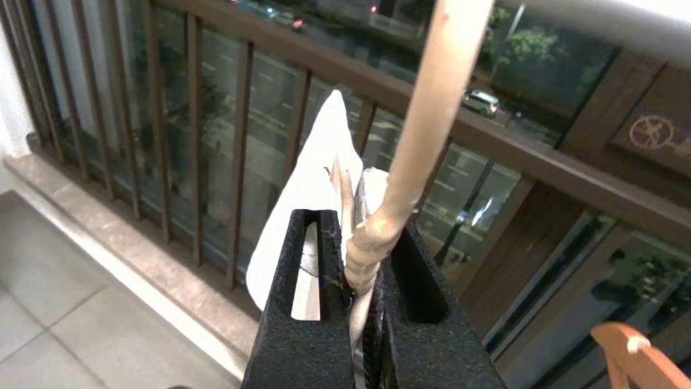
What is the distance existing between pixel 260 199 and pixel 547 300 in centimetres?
63.2

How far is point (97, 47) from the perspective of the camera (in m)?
1.139

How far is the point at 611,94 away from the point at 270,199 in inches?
27.08

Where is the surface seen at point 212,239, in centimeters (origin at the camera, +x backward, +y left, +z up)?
(-127.5, 38.3, -12.9)

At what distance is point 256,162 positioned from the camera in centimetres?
101.2

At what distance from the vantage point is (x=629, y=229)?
0.650 meters

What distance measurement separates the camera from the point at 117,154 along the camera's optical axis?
4.471 feet

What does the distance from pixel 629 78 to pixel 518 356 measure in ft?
1.711

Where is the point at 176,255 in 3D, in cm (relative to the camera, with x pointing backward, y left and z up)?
(-141.1, 54.3, -19.4)

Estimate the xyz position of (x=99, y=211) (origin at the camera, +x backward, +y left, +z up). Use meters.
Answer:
(-1.554, 0.883, -0.061)

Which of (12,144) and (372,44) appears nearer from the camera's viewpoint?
(372,44)

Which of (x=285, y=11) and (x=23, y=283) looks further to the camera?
(x=23, y=283)

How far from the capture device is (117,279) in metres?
1.536

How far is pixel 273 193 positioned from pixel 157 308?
74.4 centimetres

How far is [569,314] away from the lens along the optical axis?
2.534 ft

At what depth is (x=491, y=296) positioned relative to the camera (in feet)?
2.693

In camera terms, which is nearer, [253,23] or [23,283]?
[253,23]

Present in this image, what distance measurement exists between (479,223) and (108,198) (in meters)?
1.296

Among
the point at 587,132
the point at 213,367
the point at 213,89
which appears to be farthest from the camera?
the point at 213,367

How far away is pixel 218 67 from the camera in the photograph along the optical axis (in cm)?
93.6

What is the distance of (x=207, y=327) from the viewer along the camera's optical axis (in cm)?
128.8

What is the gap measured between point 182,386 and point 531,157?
117.3cm

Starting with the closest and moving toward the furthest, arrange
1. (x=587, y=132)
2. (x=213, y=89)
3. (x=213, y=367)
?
(x=587, y=132) < (x=213, y=89) < (x=213, y=367)
